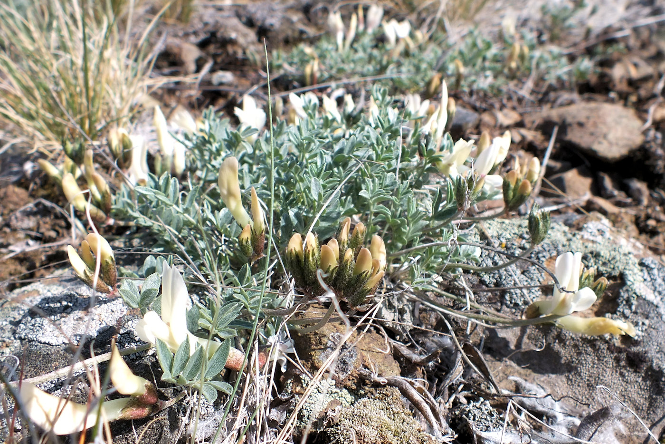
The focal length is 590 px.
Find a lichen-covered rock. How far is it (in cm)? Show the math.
Position in the image: (596, 128)
Endpoints: (529, 116), (643, 138)
Span in the image = sqrt((643 - 529)**2 + (138 - 116)**2) = 116 px
Physical span ~ 6.1 cm
Depth = focal length * physical span / span in the image = 590 * 6.1 / 116 = 31.0 cm
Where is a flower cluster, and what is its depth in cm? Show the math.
Position in the image: (90, 412)
Endpoints: (24, 413), (156, 390)
Span in the image = sqrt((156 - 24)**2 + (413 - 390)**2) = 134 px
Physical span ~ 3.1 cm
Depth = focal length * physical span / span in the image = 590 * 3.1 / 134 = 13.6 cm
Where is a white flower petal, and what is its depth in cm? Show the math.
Position in the image: (174, 302)
Endpoints: (171, 266), (179, 342)
Span in the image = sqrt((179 - 171)**2 + (342 - 266)**2) = 76 px
Physical span ~ 1.9 cm
Depth = focal length * physical span / span in the image = 590 * 1.9 / 76 = 14.8 cm
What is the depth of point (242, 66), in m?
0.370
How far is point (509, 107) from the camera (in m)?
0.348
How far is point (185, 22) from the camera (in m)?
0.404
